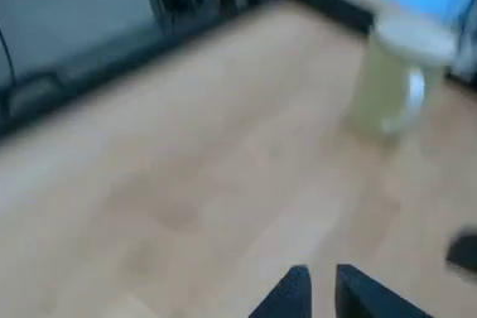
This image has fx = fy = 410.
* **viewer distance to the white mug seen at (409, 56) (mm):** 411
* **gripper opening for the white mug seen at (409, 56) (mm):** 84
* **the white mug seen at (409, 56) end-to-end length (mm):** 135
